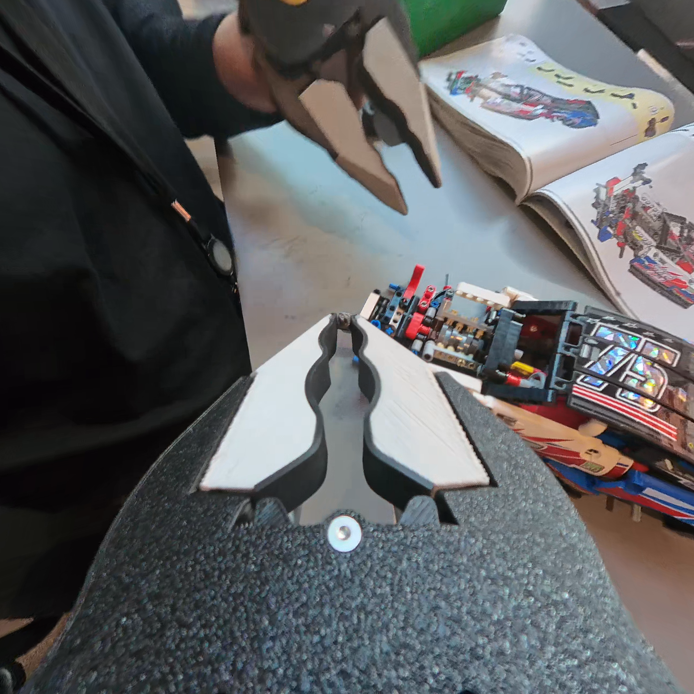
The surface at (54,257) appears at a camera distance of 15.4 centimeters.
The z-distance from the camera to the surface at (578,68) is 38.8 centimeters.
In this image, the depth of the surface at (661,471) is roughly 16.7 centimeters.
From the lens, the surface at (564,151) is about 29.0 centimeters away.
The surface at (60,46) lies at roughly 16.5 centimeters from the camera.
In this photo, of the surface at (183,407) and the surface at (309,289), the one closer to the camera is the surface at (183,407).
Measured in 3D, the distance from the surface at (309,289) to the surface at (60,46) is 20.6 centimeters.
